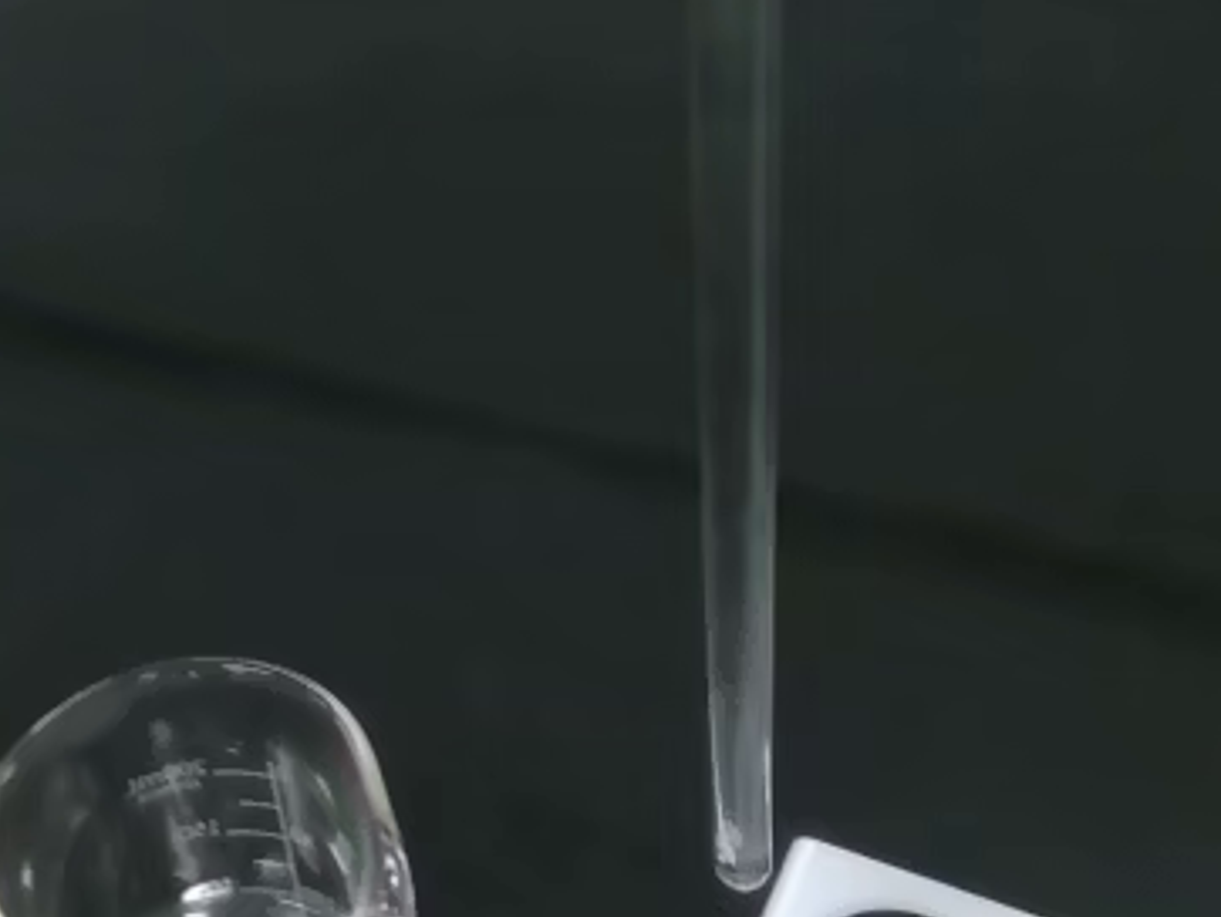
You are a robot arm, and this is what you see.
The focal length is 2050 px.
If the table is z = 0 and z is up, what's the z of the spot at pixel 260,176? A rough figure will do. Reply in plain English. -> It's 0 millimetres up.
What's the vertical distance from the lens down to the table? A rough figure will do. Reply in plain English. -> The camera is at 368 millimetres.
